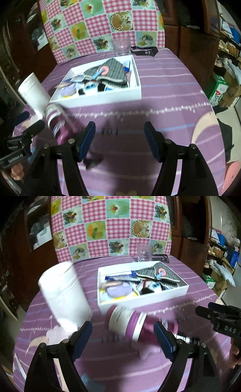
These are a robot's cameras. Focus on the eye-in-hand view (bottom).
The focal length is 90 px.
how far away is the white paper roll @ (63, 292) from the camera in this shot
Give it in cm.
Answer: Roughly 13.5cm
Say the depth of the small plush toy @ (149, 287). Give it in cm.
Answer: Roughly 22.5cm
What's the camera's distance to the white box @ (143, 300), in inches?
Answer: Roughly 8.7in
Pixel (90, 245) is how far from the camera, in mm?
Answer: Roughly 460mm
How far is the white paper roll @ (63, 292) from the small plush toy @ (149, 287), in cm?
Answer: Roughly 19.2cm
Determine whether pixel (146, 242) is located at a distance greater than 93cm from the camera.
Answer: Nope
